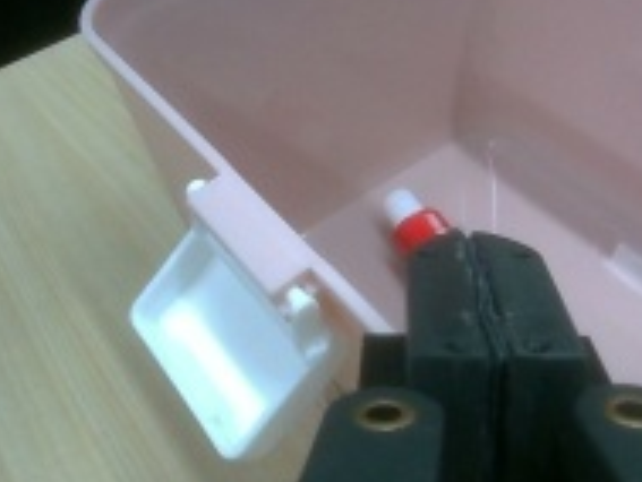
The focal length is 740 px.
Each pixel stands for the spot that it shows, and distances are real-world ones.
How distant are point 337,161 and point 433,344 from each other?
22.8 centimetres

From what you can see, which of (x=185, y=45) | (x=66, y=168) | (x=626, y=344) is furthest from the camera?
(x=66, y=168)

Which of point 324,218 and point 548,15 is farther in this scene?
point 324,218

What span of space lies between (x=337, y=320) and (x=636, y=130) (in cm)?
18.5

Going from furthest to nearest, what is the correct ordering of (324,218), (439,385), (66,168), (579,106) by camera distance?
(66,168)
(324,218)
(579,106)
(439,385)

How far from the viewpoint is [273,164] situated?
10.87 inches

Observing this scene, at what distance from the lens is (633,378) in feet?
0.782

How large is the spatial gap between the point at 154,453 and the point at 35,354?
0.069 m

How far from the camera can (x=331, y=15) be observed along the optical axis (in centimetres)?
25.4

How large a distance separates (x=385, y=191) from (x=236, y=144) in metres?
0.080

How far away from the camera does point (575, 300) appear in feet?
0.863

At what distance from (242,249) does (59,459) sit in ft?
0.531

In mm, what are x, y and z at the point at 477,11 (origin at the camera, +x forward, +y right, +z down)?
(289, 63, -91)

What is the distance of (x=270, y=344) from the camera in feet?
0.459

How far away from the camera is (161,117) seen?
16.6 cm

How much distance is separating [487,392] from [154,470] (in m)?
0.201

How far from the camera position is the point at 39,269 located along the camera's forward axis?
0.319 m

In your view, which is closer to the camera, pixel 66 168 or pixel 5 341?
pixel 5 341

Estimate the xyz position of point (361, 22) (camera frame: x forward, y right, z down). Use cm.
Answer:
(26.4, 1.5, -7.8)

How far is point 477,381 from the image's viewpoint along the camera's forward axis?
72 millimetres

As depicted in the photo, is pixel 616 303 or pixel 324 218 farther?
pixel 324 218

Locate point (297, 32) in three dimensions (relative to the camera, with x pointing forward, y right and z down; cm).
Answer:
(25.0, -0.7, -7.0)

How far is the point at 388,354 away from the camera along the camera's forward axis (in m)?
0.082
